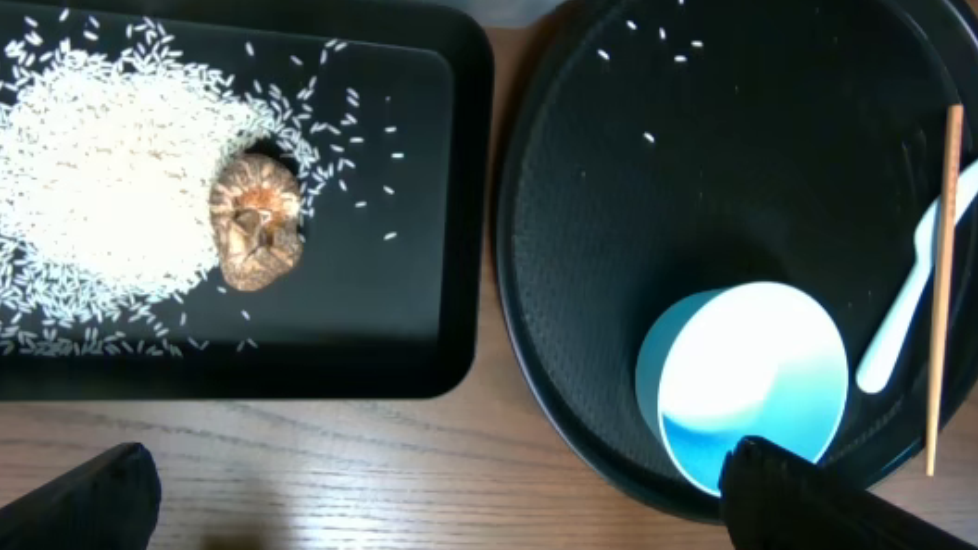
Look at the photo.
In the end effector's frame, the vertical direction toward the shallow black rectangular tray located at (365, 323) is down.
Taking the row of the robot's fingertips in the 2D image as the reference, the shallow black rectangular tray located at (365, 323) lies above it.
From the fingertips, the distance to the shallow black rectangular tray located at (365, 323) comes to 0.231 metres.
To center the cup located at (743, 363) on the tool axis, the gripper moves 0.183 metres right and 0.143 metres down.
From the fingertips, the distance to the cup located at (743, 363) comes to 0.324 metres.
